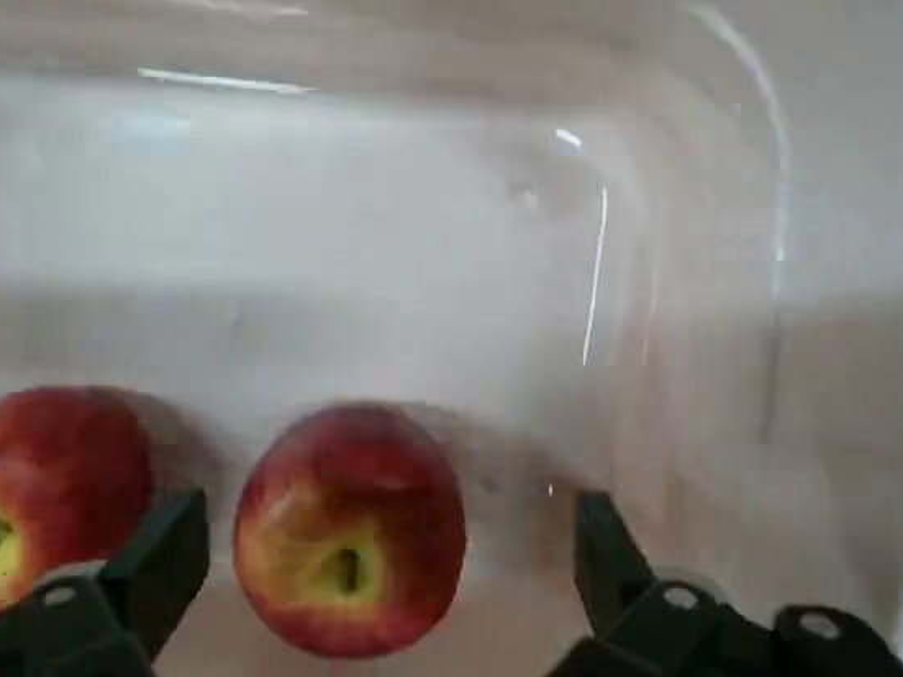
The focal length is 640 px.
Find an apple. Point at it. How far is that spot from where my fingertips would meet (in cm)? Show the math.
Where the fingertips would meet: pixel (395, 502), depth: about 15.6 cm
Apple: pixel (351, 520), depth: about 18.2 cm
Ahead = object depth - fingertip depth = 18.2 - 15.6 = 2.6 cm
Right of the fingertips: about -1.4 cm
Down from the fingertips: about 1.4 cm
Total distance = sqrt(ahead^2 + right^2 + down^2) = sqrt(2.6^2 + (-1.4)^2 + 1.4^2) = 3.3 cm
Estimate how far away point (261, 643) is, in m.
0.252
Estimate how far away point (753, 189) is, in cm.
20.3
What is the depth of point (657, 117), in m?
0.224
